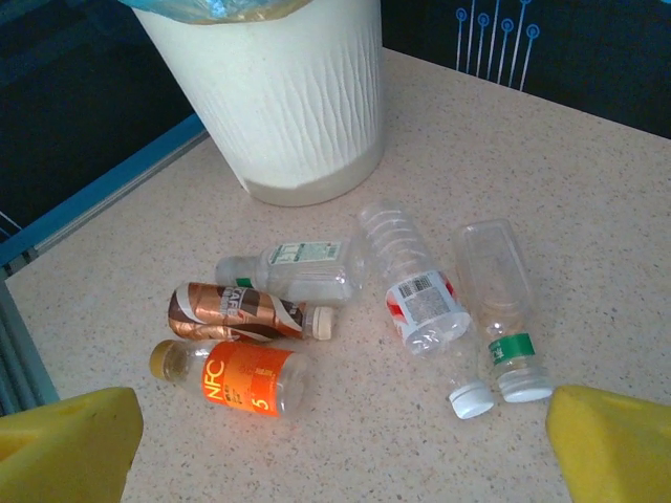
Based on the hand-eye camera, up or down to aim at the bin located at (304, 105)?
up

Which way is the bin located at (304, 105) from the fingertips, left or right, and how far? Roughly is fine.
left by 36 mm

